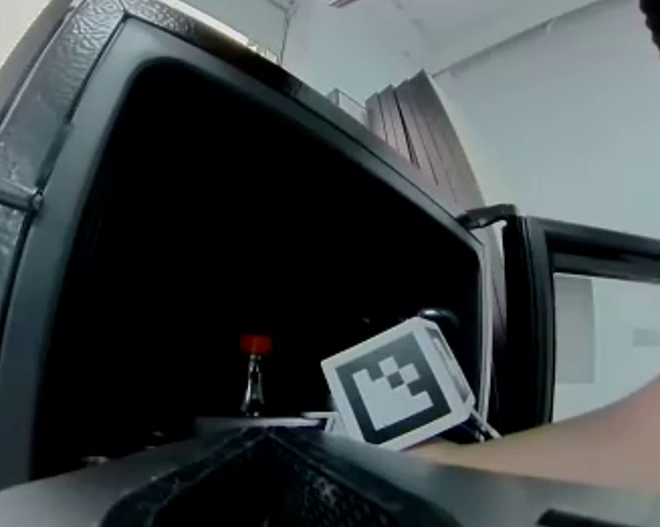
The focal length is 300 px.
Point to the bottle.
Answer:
[257,374]

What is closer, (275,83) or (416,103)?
(275,83)

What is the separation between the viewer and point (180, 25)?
0.11 m

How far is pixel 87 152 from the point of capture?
79 mm

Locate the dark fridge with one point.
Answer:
(223, 241)

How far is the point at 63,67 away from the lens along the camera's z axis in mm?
73

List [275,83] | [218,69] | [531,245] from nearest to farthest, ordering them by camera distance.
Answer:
1. [218,69]
2. [275,83]
3. [531,245]

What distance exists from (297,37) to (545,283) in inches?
56.29

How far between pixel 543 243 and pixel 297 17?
157.9 cm

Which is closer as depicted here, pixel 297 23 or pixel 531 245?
pixel 531 245

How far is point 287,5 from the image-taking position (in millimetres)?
1306

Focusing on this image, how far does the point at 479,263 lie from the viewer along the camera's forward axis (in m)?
0.30

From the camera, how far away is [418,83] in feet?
2.98

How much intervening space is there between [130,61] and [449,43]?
7.590ft

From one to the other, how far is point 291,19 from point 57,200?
5.695 ft

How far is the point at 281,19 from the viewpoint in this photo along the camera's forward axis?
129.5 cm

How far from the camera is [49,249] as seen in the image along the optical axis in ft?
0.22

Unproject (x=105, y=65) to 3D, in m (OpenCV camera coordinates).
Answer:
(-0.079, -0.077, 0.085)

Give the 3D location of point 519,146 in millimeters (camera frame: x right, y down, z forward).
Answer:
(986, -600, 1467)
